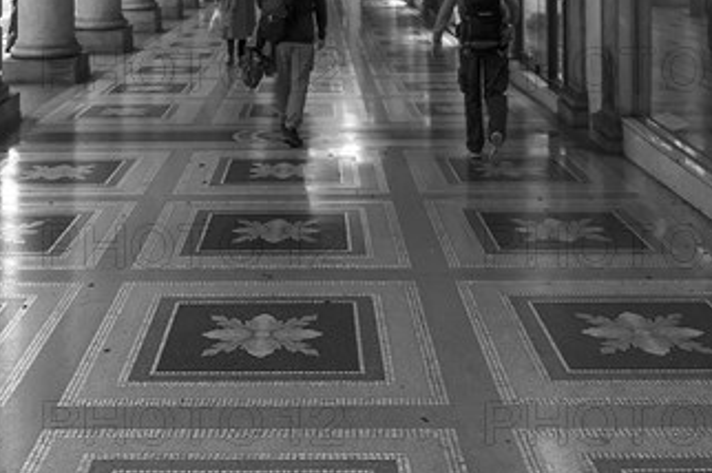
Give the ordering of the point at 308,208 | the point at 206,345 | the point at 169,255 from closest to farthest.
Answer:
1. the point at 206,345
2. the point at 169,255
3. the point at 308,208

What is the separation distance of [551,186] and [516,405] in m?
4.58

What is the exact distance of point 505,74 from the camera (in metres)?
10.2

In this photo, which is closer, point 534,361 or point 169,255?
point 534,361

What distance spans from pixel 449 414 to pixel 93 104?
1016 centimetres

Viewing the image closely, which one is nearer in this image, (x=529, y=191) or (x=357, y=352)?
(x=357, y=352)

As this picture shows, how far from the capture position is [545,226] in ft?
26.4

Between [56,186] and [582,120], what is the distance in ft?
15.5

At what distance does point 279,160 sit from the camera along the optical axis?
1062 centimetres

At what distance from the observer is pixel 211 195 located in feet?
29.9

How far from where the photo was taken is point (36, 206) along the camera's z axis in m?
8.70

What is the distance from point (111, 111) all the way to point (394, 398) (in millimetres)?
9263

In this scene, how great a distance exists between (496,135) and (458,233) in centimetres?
255

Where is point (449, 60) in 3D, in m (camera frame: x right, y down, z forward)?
(1.31, -2.46, 19.85)

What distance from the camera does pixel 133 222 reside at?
8186 millimetres

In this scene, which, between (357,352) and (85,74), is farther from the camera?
(85,74)

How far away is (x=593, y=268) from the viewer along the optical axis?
277 inches

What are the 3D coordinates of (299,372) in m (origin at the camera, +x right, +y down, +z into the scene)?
(-0.22, 0.52, 5.32)

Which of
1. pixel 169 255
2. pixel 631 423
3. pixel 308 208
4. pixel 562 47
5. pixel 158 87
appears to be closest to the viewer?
pixel 631 423

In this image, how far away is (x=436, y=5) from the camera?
90.2 ft

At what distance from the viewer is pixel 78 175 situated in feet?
32.4

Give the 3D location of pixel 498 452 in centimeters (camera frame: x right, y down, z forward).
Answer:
(46, 69, 449)

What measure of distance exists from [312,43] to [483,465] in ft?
24.2
